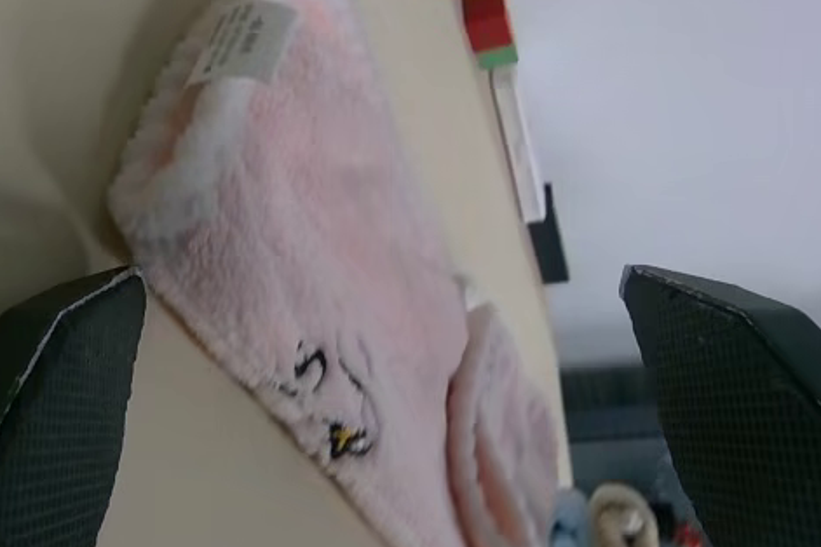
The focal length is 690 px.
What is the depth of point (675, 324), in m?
0.086
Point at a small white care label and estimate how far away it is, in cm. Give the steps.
Position in the image: (250, 37)
Edge pixels: (213, 32), (277, 64)
Size in the image = sqrt((277 - 213)**2 + (64 - 32)**2) = 72 px
Actual size ~ 1.3 cm
Distance from the camera = focal length * actual size / size in the image = 690 * 1.3 / 72 = 12.5 cm
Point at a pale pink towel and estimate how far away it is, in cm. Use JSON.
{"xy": [297, 281], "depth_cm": 13.2}
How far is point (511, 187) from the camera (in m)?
0.796
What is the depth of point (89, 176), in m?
0.101
